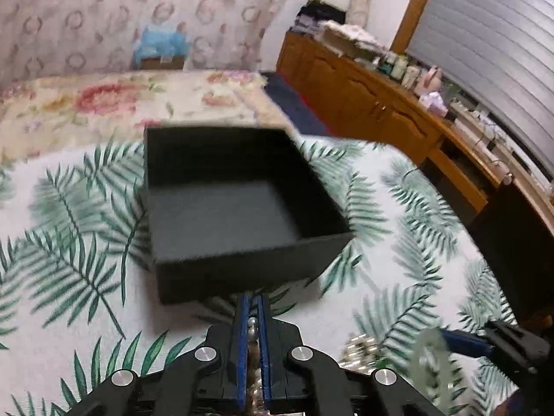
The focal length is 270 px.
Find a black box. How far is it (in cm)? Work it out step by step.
Position in the image: (242, 216)
Edges: (148, 217), (326, 192)
Size in pixels = √((326 − 148)² + (217 − 192)²) = 180 px
Actual size ≈ 14.2 cm
Distance = focal length × actual size / size in pixels = 270 × 14.2 / 180 = 21.3 cm
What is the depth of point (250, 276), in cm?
16.7
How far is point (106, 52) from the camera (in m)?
1.335
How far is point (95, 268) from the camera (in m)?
0.169
